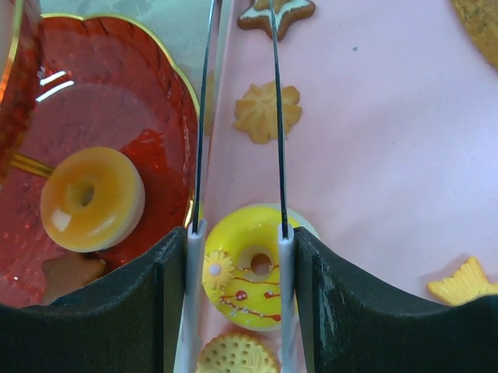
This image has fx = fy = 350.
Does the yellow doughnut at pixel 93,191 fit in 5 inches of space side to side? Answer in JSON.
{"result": true}
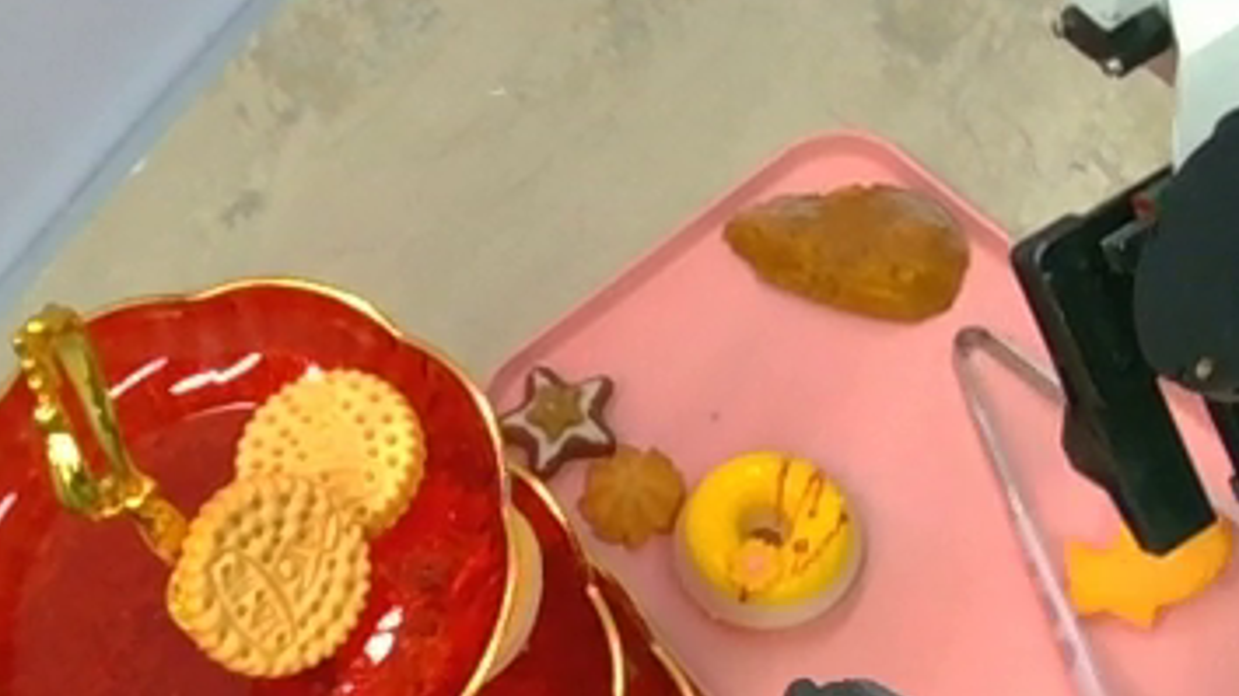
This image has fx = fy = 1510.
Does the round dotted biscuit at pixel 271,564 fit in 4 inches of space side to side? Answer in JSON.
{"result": true}
